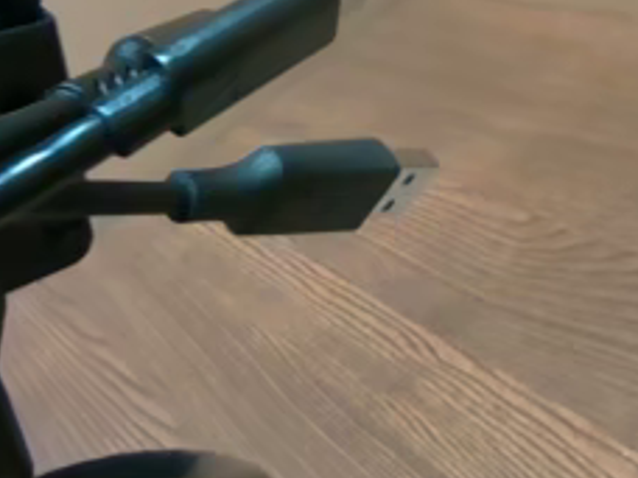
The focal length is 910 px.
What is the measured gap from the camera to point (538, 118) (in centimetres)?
77.0

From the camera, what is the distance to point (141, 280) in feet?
2.937

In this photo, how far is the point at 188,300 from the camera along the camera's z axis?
0.827 m

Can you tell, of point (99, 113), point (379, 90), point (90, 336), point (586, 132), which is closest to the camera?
point (99, 113)

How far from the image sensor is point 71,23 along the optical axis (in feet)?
3.192

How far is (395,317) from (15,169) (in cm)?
57.9

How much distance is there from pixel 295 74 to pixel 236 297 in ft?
1.301

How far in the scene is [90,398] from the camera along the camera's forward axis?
2.590 ft

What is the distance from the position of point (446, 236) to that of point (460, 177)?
0.245 feet

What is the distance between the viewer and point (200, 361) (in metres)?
0.750

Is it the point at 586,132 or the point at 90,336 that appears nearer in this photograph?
the point at 586,132

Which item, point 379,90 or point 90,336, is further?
point 379,90

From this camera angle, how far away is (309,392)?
25.87 inches

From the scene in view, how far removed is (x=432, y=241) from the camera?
28.12 inches

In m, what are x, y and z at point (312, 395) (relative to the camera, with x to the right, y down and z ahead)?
(-0.002, 0.107, 0.653)

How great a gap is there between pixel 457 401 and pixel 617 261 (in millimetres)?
142

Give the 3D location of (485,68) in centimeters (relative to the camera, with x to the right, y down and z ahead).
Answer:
(16.6, -17.0, 88.3)

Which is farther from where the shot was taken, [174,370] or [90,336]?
[90,336]

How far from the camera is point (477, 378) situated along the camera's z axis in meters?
0.583

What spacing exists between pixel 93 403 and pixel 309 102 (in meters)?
0.406

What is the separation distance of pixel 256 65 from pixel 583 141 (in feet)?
2.116

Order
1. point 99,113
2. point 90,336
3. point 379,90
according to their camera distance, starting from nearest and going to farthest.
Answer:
point 99,113
point 90,336
point 379,90

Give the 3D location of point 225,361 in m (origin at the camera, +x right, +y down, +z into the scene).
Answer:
(-0.068, 0.093, 0.733)
